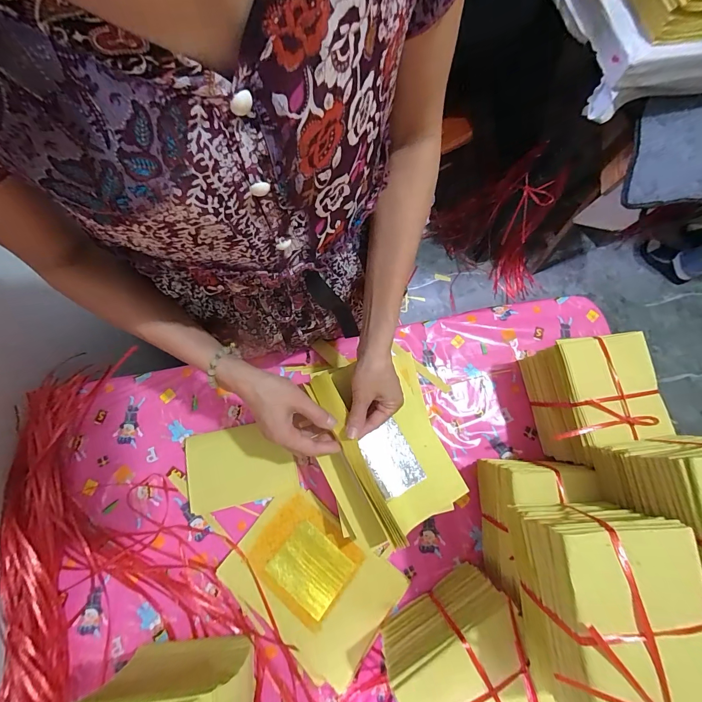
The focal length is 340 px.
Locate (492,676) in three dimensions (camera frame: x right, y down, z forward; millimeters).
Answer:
(152, 348, 369)

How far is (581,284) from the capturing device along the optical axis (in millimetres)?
1472

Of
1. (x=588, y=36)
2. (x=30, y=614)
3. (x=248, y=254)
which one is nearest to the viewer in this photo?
(x=248, y=254)

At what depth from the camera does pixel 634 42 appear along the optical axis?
2.210 feet

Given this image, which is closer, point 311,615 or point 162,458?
point 311,615

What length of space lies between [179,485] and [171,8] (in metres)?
0.562

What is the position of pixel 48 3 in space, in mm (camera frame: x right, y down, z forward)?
(-116, -133, 132)

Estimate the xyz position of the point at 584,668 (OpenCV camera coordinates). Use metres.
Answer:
(0.186, 0.254, 0.275)

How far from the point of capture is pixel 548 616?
1.075ft

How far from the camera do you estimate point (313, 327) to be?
0.449 m

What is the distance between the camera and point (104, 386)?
0.565 m

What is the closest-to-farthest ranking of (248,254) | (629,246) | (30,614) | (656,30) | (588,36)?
(248,254), (30,614), (656,30), (588,36), (629,246)

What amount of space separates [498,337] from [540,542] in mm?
349

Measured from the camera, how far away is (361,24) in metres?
0.181

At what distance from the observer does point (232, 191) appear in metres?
0.218

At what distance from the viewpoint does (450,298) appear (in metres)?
1.425

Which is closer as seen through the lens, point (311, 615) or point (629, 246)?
point (311, 615)

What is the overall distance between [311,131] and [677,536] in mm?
443

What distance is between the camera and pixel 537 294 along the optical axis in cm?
142.7

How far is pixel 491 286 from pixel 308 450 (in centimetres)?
128.3

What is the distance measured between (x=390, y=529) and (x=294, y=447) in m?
0.144

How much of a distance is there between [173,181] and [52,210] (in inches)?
8.61

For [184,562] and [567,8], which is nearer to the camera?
[184,562]
